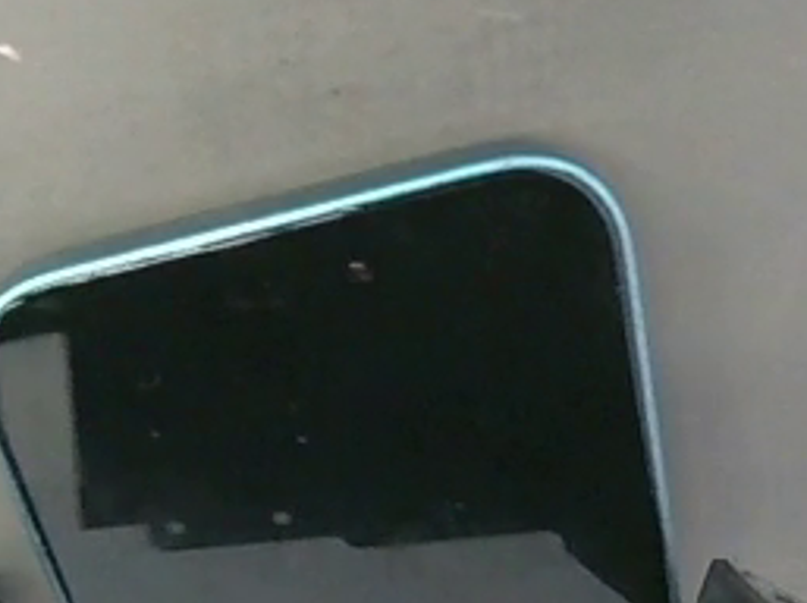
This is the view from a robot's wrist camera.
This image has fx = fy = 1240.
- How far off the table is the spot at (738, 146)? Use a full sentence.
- The spot at (738, 146) is 0.0 centimetres above the table.
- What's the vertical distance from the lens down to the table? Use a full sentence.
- The camera is 12.9 centimetres above the table.
